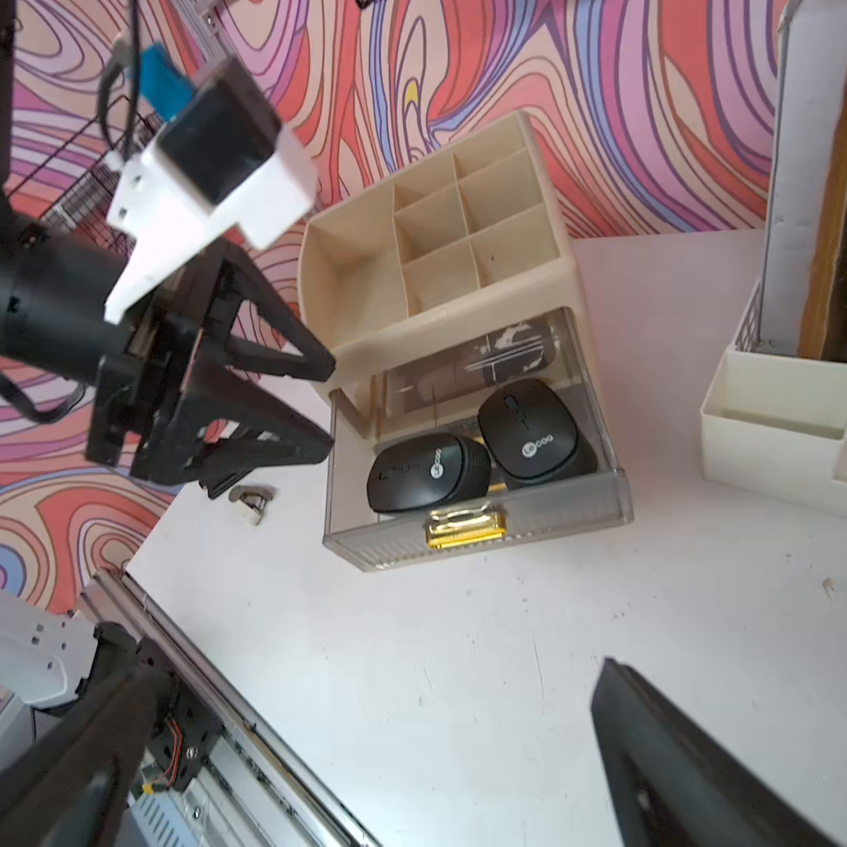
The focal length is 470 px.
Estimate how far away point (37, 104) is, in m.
0.623
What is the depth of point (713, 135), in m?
0.539
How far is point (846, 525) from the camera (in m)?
0.369
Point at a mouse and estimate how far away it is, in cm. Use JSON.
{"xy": [535, 442], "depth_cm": 31.8}
